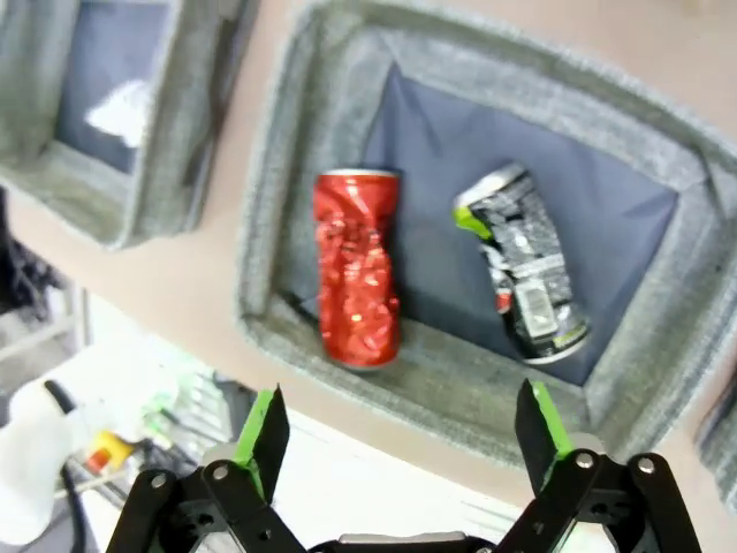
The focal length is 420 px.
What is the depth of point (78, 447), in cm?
44.5
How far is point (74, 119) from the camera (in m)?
0.347
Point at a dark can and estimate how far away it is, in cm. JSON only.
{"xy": [524, 269], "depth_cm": 22.9}
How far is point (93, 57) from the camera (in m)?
0.316
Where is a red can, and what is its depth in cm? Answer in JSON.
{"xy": [358, 269], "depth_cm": 25.5}
